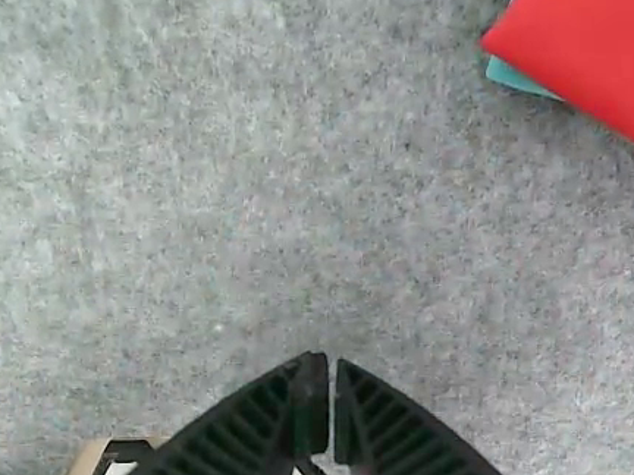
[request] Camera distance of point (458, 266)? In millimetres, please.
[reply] about 215 millimetres
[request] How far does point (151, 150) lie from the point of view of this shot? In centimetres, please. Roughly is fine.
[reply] about 21 centimetres
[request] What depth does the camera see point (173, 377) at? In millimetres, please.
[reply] about 233 millimetres
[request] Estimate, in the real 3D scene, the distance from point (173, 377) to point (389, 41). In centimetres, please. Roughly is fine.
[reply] about 13 centimetres
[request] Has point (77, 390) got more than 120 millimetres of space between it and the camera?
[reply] yes
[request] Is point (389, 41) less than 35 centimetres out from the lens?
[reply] yes
